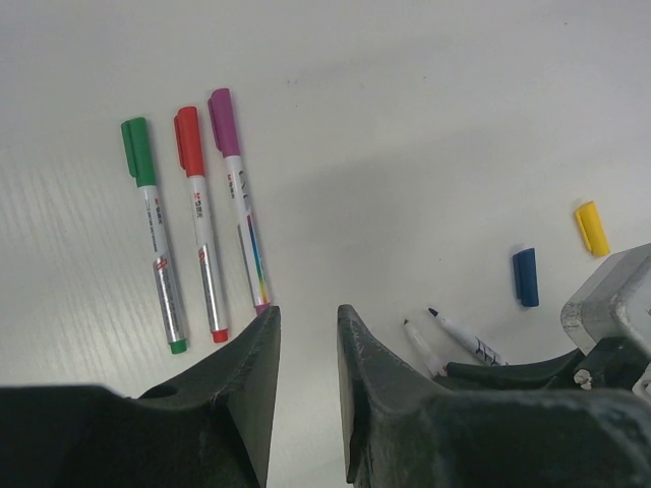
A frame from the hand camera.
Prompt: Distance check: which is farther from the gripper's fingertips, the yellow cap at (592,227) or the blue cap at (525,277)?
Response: The yellow cap.

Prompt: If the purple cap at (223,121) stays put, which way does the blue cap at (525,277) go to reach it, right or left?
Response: Left.

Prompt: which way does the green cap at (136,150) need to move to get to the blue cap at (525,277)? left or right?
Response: Right.

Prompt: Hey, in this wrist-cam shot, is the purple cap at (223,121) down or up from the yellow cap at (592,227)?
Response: Up.

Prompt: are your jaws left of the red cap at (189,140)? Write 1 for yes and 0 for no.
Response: 0

